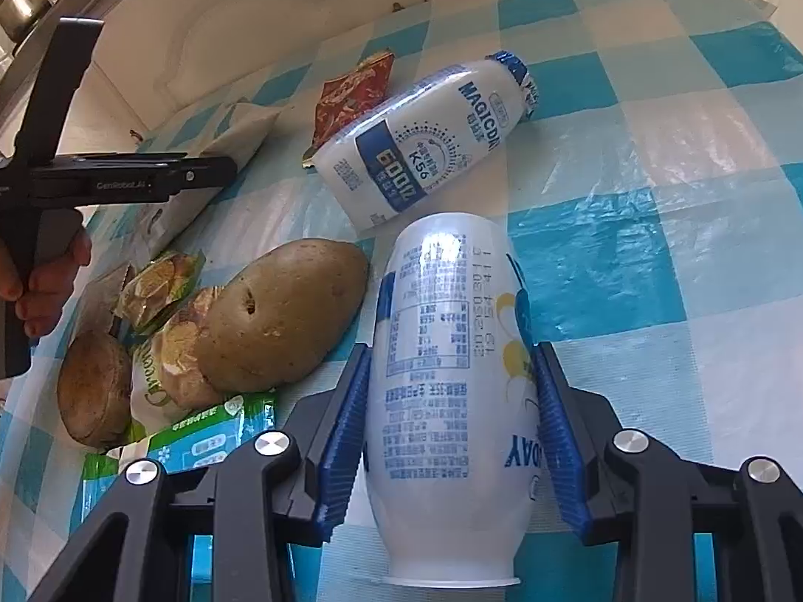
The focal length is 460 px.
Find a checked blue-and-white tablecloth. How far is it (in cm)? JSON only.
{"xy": [736, 212], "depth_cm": 13.8}
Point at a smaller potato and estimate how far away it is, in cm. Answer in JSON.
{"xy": [94, 389], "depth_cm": 16.2}
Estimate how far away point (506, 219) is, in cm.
17.2
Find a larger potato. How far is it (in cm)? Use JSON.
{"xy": [286, 315], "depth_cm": 14.9}
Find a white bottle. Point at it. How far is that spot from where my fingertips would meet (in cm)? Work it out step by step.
Where the fingertips would meet: pixel (462, 368), depth ≈ 12.9 cm
White bottle: pixel (449, 381), depth ≈ 9.0 cm
Forward = object depth - fingertip depth = 9.0 - 12.9 = -3.9 cm
Right of the fingertips ≈ -0.3 cm
Down from the fingertips ≈ -0.8 cm
Straight-line distance = √(forward² + right² + down²) = √((-3.9)² + (-0.3)² + (-0.8)²) = 4.0 cm
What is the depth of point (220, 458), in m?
0.127
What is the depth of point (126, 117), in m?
0.465
